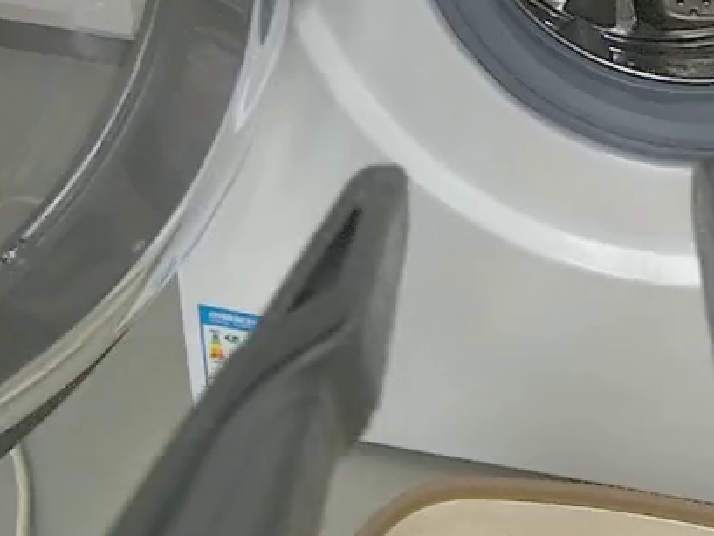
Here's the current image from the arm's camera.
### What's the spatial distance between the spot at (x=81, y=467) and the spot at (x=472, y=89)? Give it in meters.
0.435 m

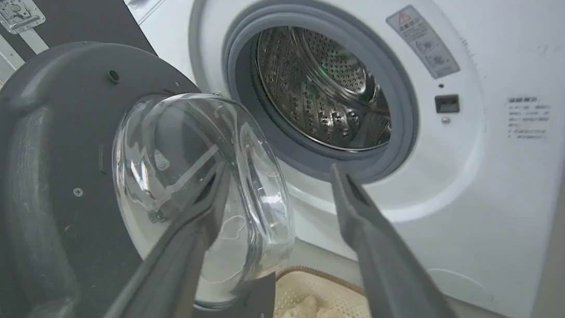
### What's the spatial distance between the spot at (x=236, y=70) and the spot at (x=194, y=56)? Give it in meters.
0.093 m

